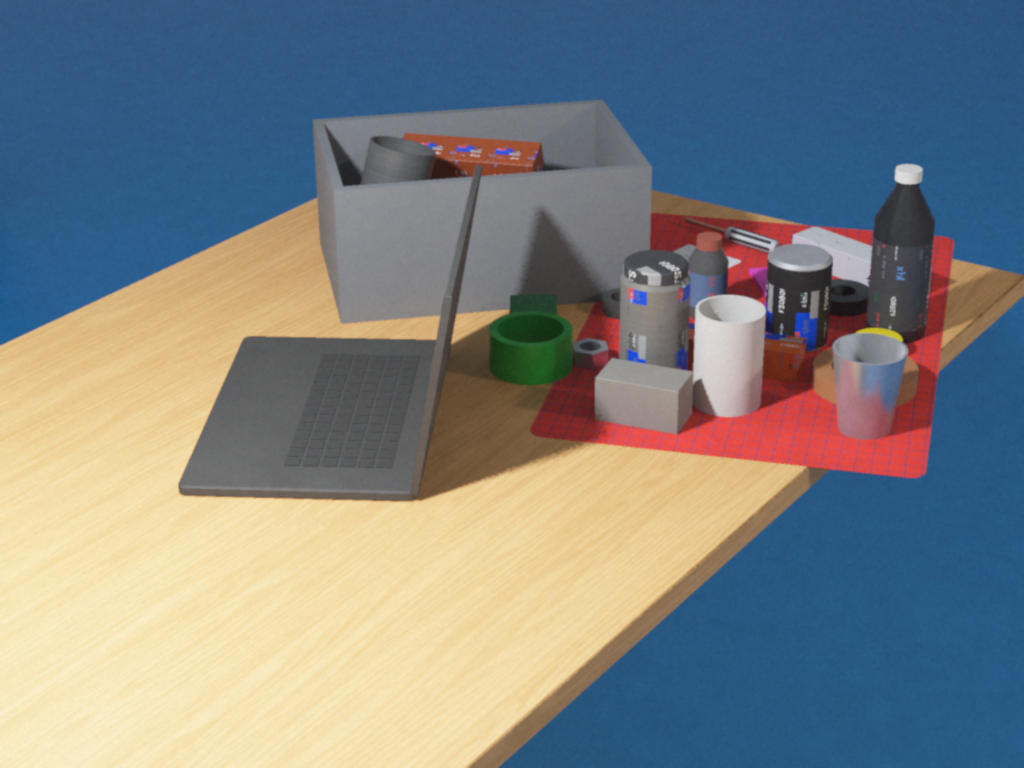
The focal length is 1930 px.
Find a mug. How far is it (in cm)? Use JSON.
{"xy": [728, 355], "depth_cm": 205.9}
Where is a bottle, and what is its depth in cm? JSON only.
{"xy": [707, 269], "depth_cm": 228.4}
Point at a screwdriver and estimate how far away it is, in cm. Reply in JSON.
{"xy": [741, 237], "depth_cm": 251.2}
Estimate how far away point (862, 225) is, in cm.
477.9
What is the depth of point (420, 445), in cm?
190.4
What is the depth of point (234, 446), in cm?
201.8
